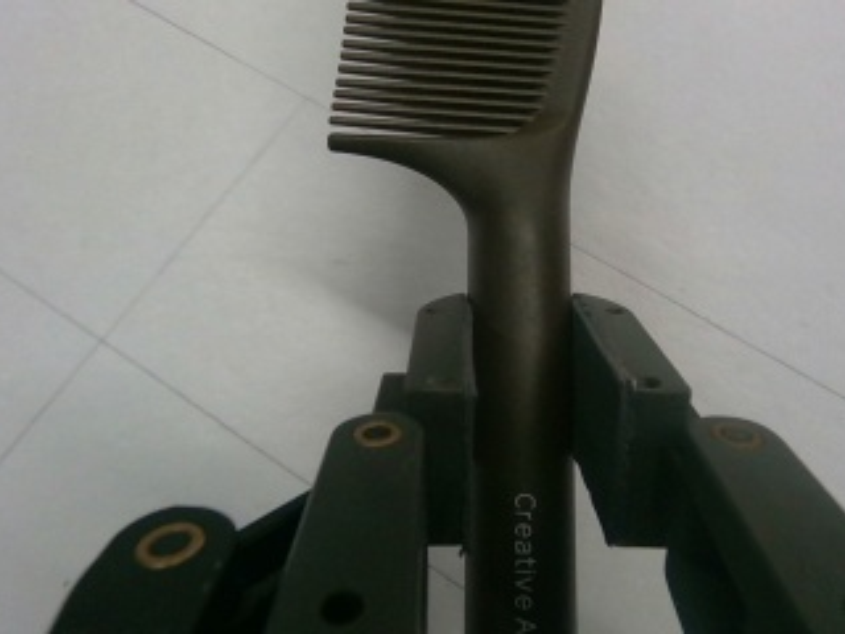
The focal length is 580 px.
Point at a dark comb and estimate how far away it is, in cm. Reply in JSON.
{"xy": [489, 120], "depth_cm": 9.2}
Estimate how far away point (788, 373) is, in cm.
15.6
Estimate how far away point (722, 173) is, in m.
0.174
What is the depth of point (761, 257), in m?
0.166
